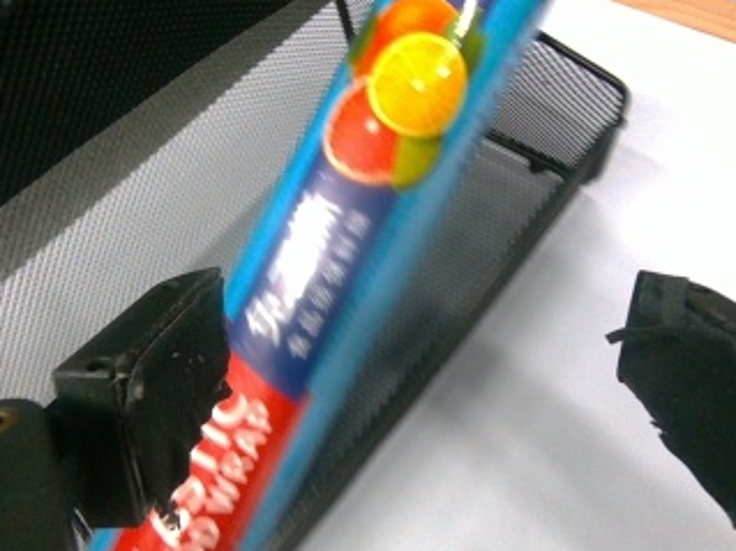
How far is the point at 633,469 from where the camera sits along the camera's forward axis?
0.690ft

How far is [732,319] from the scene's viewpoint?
7.2cm

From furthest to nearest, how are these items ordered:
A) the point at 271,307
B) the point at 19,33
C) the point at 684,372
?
the point at 19,33, the point at 271,307, the point at 684,372

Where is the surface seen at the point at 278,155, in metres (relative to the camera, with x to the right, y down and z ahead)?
(-0.058, -0.078, 0.326)

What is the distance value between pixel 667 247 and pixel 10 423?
0.887 feet

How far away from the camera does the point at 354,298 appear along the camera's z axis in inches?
6.49

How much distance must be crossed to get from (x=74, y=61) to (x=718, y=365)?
0.809ft

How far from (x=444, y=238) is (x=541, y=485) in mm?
130

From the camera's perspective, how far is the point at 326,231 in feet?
0.532

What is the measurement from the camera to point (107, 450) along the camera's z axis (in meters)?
0.064

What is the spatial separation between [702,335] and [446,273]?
193 millimetres

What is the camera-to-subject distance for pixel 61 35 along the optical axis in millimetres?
200

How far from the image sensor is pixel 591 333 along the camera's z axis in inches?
9.37

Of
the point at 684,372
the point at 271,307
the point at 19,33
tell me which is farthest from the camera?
the point at 19,33

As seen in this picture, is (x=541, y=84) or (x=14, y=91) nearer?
(x=14, y=91)

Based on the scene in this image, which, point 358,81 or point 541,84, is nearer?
point 358,81

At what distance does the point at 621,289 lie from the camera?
0.244 m

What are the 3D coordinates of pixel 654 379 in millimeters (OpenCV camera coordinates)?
(48, 17, 83)

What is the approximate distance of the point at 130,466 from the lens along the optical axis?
0.065 meters

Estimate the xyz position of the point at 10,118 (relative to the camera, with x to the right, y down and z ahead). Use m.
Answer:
(-0.149, -0.065, 0.209)

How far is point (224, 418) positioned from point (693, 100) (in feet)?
0.975

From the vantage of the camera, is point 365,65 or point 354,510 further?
point 354,510

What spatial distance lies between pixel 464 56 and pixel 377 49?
0.096ft
